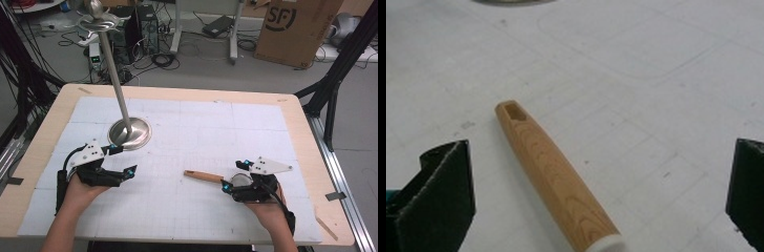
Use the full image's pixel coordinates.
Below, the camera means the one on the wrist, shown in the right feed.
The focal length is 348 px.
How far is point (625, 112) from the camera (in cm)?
22.6
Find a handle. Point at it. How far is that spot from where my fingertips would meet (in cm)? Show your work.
Where the fingertips would meet: pixel (591, 166), depth ≈ 11.2 cm
Handle: pixel (554, 177), depth ≈ 16.5 cm
Forward = object depth − fingertip depth = 16.5 − 11.2 = 5.3 cm
Right of the fingertips ≈ -1.4 cm
Down from the fingertips ≈ 0.8 cm
Distance = √(forward² + right² + down²) = √(5.3² + (-1.4)² + 0.8²) = 5.5 cm
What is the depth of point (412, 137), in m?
0.221
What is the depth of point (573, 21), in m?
0.320
